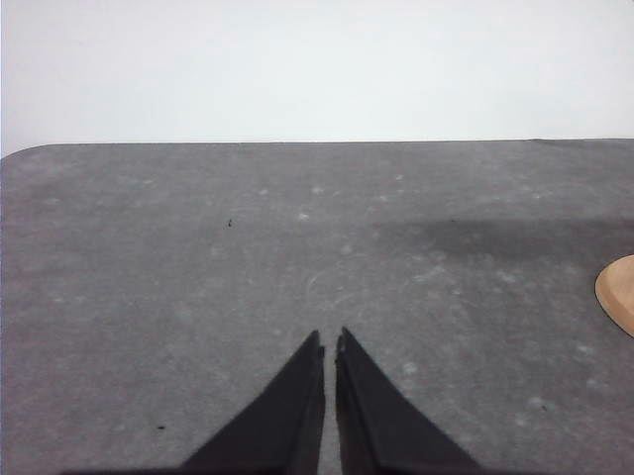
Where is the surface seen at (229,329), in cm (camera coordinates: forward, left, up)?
(32.6, 7.3, -6.7)

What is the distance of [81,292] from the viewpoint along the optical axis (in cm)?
36.5

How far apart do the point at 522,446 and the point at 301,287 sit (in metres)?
0.194

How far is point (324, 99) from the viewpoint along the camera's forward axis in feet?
2.298

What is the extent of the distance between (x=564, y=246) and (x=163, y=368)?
0.370m

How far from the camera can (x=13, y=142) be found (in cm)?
71.1

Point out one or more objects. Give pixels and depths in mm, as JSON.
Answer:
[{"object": "dark grey table", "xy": [179, 257], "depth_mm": 413}]

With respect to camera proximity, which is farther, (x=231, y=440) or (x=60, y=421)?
(x=60, y=421)

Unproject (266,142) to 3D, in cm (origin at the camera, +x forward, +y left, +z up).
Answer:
(72.9, 10.1, 15.2)

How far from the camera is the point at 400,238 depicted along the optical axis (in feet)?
1.467

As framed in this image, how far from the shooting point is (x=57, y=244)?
43.4cm

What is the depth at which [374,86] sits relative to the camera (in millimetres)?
695

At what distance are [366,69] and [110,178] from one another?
1.293ft

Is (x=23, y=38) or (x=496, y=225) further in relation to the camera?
(x=23, y=38)

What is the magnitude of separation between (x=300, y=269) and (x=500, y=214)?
0.244 meters

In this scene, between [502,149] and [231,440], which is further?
[502,149]

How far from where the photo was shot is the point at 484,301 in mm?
357

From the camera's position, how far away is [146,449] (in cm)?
24.1
